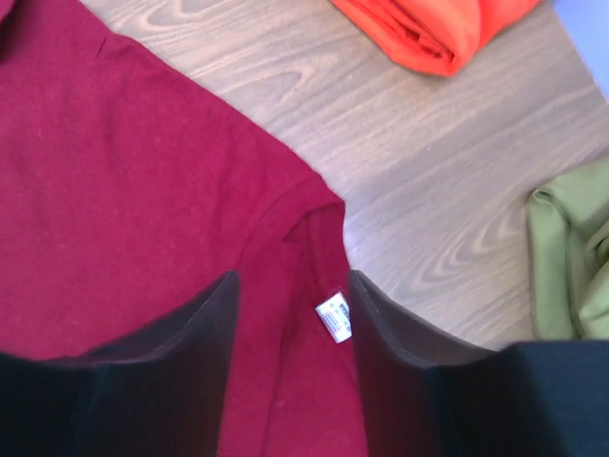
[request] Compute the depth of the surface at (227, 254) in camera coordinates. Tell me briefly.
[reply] Estimated at 0.228 meters.
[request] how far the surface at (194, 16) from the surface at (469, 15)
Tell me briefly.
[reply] ~0.178 meters
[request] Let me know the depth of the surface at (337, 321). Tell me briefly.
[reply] Estimated at 0.227 meters.
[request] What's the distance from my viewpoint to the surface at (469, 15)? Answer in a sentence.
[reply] I'd estimate 0.229 meters.
